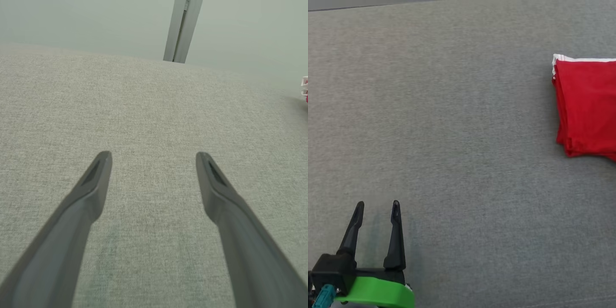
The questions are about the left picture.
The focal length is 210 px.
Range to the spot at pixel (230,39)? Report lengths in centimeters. About 65.3 cm.
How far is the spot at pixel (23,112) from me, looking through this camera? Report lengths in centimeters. About 20.2 cm.
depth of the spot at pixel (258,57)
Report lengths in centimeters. About 70.3 cm.
